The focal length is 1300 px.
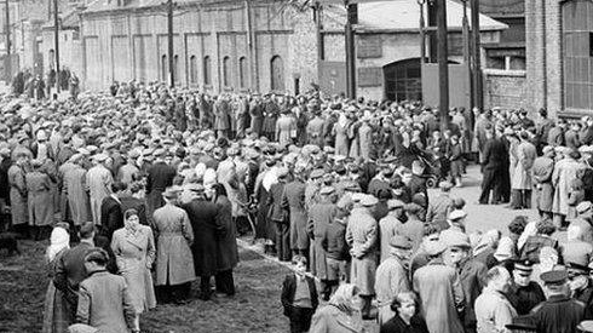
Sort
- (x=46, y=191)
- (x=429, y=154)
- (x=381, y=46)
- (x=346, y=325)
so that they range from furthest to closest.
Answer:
(x=381, y=46)
(x=429, y=154)
(x=46, y=191)
(x=346, y=325)

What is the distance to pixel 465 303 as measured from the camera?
12.3 m

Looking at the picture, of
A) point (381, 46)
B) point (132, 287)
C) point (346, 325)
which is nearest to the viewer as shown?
point (346, 325)

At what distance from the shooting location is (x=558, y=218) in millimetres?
22168

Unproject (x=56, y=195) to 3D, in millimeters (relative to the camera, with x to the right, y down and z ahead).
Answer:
(-4143, 501, 22635)

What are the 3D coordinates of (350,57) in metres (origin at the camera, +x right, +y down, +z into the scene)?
(1.76, -3.56, 42.63)

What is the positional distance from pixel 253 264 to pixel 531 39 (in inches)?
631

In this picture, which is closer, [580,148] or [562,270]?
[562,270]

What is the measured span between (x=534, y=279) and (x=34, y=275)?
1010 centimetres

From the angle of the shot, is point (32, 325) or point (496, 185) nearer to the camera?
point (32, 325)

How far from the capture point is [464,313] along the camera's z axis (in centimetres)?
1230

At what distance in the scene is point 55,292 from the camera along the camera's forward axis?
1337 centimetres

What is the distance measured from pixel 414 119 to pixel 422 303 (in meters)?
18.6

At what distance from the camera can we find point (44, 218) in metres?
22.2

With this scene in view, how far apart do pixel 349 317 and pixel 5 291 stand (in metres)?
9.12

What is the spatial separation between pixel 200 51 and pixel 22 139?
33.6 meters

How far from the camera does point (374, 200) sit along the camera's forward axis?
1606 cm

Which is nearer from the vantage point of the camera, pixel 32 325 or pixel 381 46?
pixel 32 325

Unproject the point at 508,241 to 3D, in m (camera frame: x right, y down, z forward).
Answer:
(2.07, 0.73, 12.67)

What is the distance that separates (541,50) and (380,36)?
34.2 ft

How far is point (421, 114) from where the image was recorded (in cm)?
3191

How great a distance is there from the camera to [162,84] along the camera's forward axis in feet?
185

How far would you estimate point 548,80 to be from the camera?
33.9 meters
